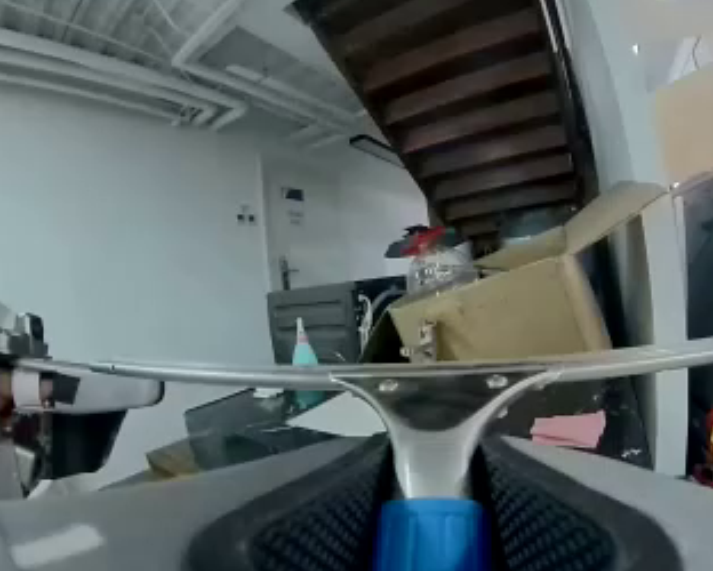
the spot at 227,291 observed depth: 268.4 centimetres
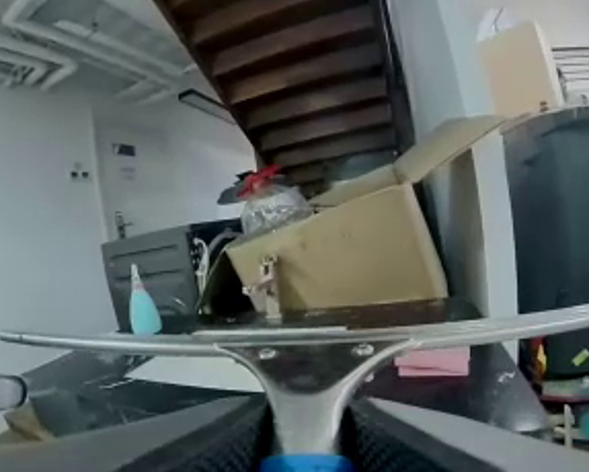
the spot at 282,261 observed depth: 82.0 centimetres
